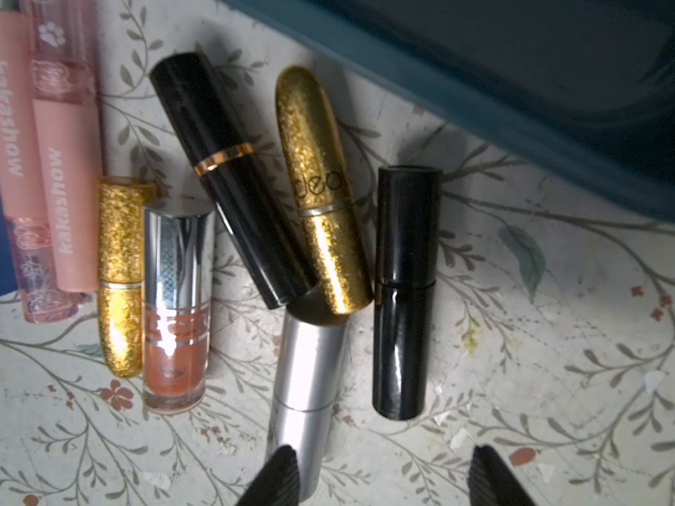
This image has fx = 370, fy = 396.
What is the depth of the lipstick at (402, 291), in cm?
11.9
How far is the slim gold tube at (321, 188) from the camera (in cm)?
11.4
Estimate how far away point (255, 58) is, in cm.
12.4
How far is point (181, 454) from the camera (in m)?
0.17
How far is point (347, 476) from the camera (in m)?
0.16
